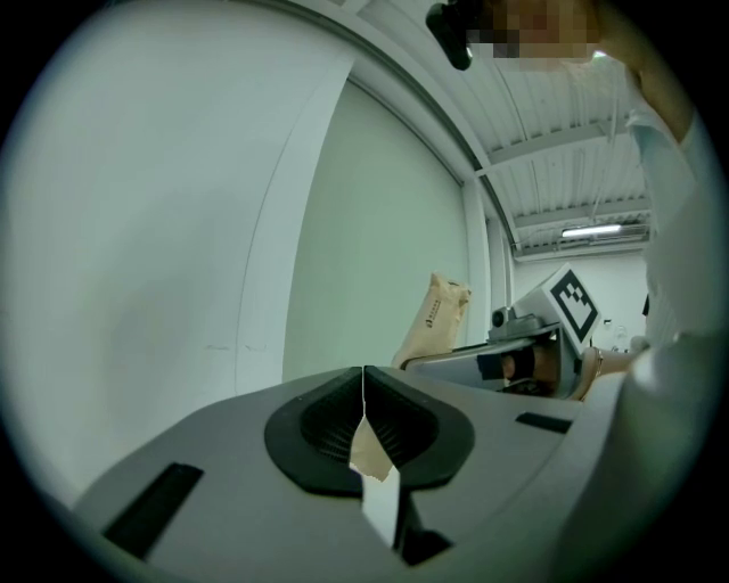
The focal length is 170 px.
<question>From where this photo was taken, how far away is the spot at (x=220, y=397)?
A) 16 cm
B) 23 cm
C) 11 cm
D) 34 cm</question>
<answer>B</answer>
<question>Please compute the straight-line distance between the spot at (x=435, y=240) and the spot at (x=377, y=247).
A) 53 cm
B) 77 cm
C) 36 cm</question>
<answer>A</answer>
<question>what depth is the spot at (x=459, y=294) at
A) 16 cm
B) 31 cm</question>
<answer>A</answer>
